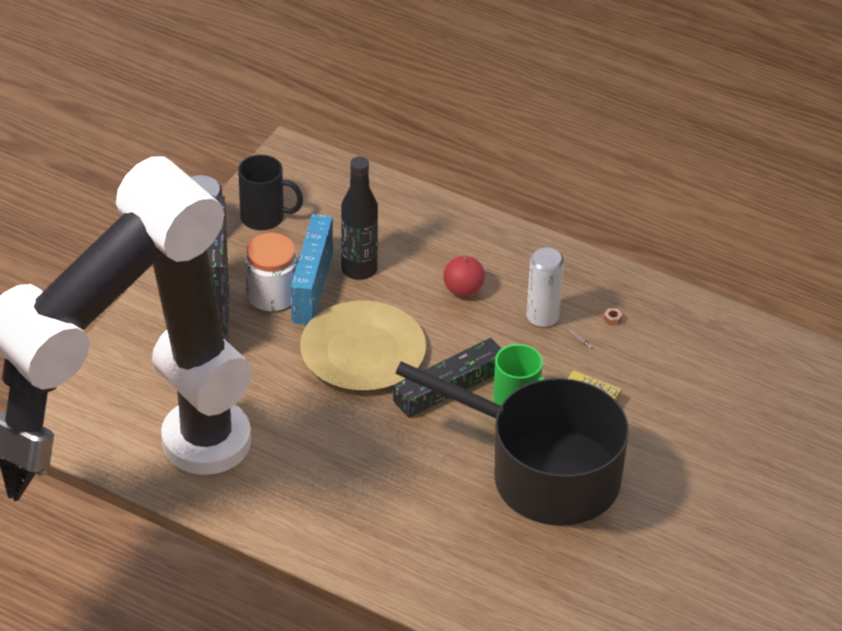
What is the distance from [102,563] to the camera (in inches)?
179.24

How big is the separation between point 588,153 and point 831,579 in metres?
1.789

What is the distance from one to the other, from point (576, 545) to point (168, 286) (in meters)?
0.727

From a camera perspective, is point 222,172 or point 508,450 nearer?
point 508,450

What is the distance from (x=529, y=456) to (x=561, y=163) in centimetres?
153.4

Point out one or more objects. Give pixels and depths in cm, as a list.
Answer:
- bottle (359, 224): 409.7 cm
- box (450, 371): 398.7 cm

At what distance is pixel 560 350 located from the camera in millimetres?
4077

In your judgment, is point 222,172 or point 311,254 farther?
point 222,172

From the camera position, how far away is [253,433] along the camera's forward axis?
12.921ft

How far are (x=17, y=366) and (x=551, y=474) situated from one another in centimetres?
79.4

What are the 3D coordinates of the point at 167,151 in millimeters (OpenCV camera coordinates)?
(-534, -346, 5346)

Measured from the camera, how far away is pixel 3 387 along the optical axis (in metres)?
4.854

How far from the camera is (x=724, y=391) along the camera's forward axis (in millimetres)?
4020

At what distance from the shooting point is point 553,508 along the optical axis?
3.789 meters

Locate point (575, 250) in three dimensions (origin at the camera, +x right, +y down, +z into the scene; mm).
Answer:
(258, -109, 4245)

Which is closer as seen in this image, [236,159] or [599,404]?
[599,404]

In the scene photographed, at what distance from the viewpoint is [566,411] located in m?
3.919

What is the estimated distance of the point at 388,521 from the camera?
381.6cm
